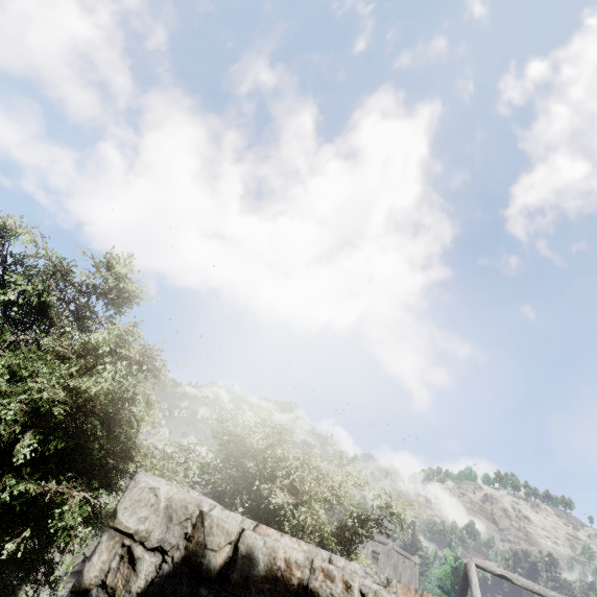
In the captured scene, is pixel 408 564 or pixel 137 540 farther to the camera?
pixel 408 564

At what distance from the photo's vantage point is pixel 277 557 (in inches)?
96.8

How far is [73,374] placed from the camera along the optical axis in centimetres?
590

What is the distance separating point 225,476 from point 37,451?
601cm

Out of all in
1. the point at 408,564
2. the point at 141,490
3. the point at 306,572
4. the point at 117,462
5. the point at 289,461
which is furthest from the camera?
the point at 408,564

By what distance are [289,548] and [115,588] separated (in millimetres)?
1364

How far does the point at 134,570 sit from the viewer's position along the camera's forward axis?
2.57 m

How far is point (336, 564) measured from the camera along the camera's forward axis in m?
2.38

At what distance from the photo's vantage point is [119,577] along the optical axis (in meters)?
2.55

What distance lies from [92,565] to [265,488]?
26.6ft

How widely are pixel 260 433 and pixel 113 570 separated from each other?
10.6 metres

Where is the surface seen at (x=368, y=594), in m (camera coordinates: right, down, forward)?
(0.48, 2.02, 2.23)

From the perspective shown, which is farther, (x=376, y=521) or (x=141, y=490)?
(x=376, y=521)

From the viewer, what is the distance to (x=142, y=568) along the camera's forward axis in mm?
2568

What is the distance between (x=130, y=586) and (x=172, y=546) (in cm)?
36

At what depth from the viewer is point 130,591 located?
8.13ft

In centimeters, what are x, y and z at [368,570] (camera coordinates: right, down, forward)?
(50, 196, 236)

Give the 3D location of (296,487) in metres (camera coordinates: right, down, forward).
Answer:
(-0.05, 5.95, 10.26)

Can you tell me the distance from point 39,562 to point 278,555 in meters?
10.5

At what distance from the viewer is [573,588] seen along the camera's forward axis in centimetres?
5621

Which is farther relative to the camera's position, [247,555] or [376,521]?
[376,521]

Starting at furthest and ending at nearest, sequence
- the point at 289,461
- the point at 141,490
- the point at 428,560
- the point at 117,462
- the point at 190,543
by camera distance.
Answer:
the point at 428,560, the point at 289,461, the point at 117,462, the point at 141,490, the point at 190,543

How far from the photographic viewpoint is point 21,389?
204 inches
